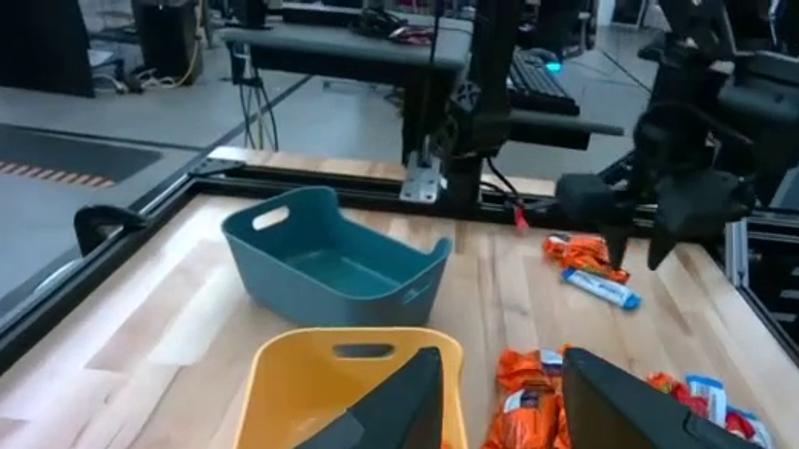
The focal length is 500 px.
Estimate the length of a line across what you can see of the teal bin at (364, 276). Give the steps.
Physical span ~ 21.7 cm
Edge pixels: (227, 219), (430, 306)
Apparent span = sqrt((430 - 227)**2 + (306 - 219)**2) = 221 px
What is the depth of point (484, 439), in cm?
39.4
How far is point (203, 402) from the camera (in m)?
0.396
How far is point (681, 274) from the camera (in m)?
0.653
